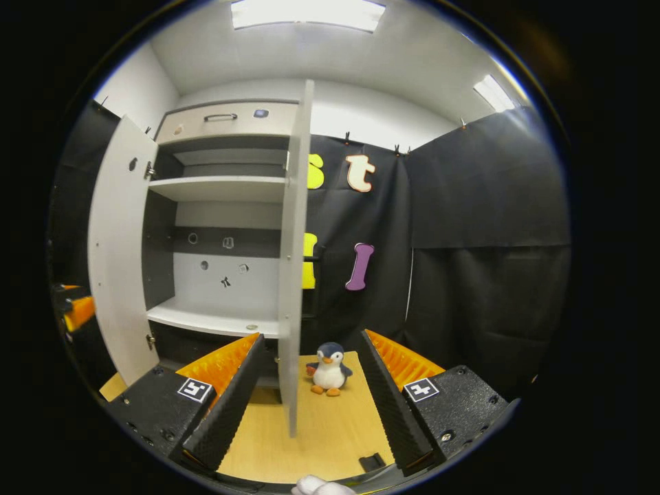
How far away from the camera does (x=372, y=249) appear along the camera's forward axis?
1138mm

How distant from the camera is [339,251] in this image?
1.089 m

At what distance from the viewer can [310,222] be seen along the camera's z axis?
40.18 inches

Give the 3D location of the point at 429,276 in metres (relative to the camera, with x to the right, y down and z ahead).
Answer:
(0.580, 0.172, 1.091)

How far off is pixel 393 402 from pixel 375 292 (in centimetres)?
115.8

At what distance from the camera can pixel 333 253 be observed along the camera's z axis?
42.52 inches

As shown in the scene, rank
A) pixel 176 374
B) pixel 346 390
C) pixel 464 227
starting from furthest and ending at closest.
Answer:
pixel 464 227 → pixel 346 390 → pixel 176 374

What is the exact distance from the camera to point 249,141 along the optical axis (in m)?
0.496

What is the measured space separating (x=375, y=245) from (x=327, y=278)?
342 millimetres

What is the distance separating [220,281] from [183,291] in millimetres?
172

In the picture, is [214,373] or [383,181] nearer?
[214,373]

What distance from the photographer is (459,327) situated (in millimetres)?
836

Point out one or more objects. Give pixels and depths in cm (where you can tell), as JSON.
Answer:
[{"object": "small black block", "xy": [372, 462]}, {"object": "table", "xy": [328, 426]}, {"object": "toy penguin", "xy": [328, 368], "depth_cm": 58.8}]

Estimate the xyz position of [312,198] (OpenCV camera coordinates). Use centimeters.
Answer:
(-8.3, -28.0, 101.8)

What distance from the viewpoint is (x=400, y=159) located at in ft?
3.809

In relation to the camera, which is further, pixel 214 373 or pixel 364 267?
pixel 364 267

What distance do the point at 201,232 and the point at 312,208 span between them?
553 millimetres

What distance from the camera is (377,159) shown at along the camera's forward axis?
44.31 inches
